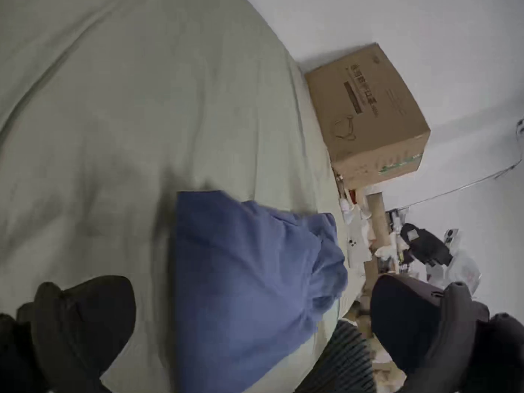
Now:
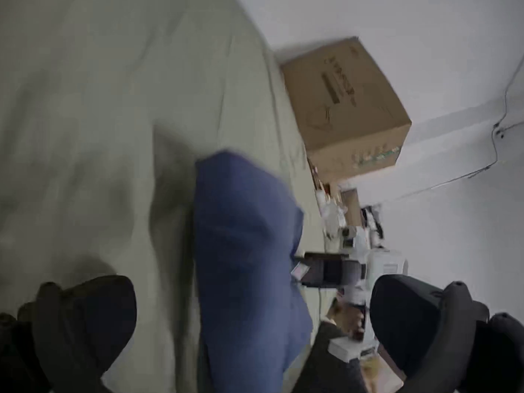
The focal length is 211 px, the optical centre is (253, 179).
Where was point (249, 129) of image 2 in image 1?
[277, 155]
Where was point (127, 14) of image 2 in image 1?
[178, 79]
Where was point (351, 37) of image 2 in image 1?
[372, 44]
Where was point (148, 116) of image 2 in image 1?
[208, 166]
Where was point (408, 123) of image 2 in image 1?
[427, 130]
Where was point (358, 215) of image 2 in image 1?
[383, 219]
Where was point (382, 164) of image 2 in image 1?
[405, 169]
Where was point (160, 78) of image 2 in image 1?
[211, 132]
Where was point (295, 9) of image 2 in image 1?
[316, 21]
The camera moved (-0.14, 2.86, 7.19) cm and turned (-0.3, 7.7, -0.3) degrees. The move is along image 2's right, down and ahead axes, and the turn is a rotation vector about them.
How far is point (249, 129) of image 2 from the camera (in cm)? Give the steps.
Same point in image 1: (277, 155)
Lens distortion: small
With the camera's turn undone = (277, 155) rotated by (0.3, -7.7, 0.3) degrees = (249, 154)
Shift in y = 154 - 129 = 25 px
Pixels from centre = 154 - 179 = -25 px
Depth = (focal length * move down - pixels from centre * move ahead) / shift = (211 * 2.86 - (-25) * 7.19) / 25 = (603.46 - (-179.75)) / 25 = 783.21 / 25 = 31.3 cm
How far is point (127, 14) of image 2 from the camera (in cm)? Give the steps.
Same point in image 1: (178, 79)
Lens distortion: too large to triangulate
Estimated depth ≈ 12.1 cm
